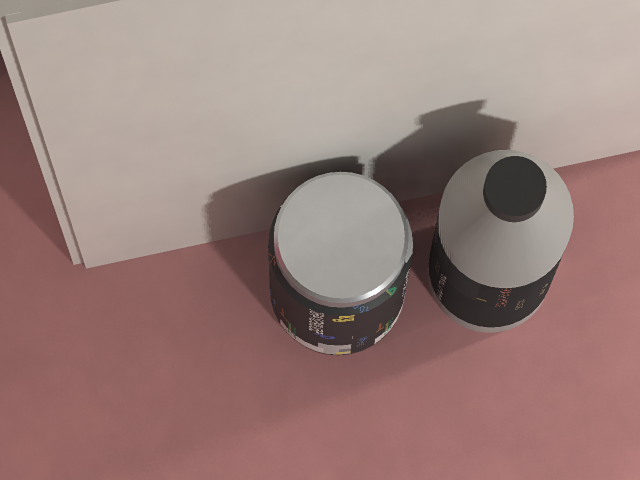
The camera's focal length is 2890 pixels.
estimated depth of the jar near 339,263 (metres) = 1.45
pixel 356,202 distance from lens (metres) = 1.46
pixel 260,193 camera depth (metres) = 1.51
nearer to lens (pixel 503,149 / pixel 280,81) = pixel 280,81
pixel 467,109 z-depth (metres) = 1.43
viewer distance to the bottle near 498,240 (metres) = 1.42
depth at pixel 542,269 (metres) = 1.45
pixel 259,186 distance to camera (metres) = 1.49
